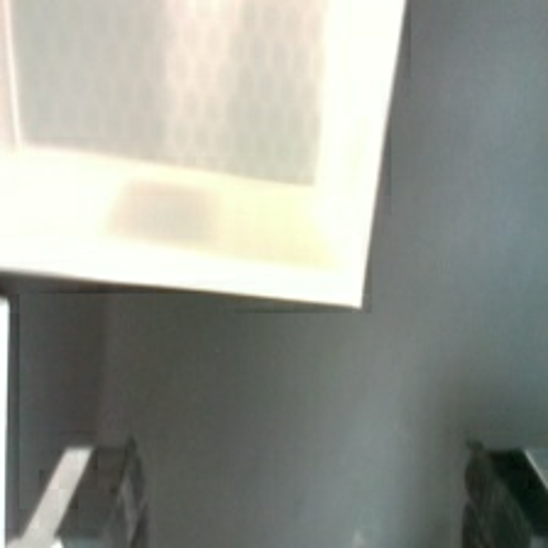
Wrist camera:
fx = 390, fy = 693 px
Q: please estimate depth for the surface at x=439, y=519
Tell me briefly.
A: The surface at x=439, y=519 is at a depth of 18.1 cm.
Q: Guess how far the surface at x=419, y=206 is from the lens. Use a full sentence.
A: Relative to the camera, the surface at x=419, y=206 sits at a depth of 14.2 cm.
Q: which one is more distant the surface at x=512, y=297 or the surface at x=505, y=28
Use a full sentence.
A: Of the two, the surface at x=512, y=297 and the surface at x=505, y=28, the farther is the surface at x=512, y=297.
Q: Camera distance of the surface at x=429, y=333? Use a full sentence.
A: The estimated depth of the surface at x=429, y=333 from the camera is 15.5 cm.
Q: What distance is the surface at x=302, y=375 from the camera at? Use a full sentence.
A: The camera sees the surface at x=302, y=375 at a depth of 15.5 cm.
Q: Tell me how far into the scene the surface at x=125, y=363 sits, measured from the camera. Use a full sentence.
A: In this image, the depth of the surface at x=125, y=363 is roughly 14.7 cm.
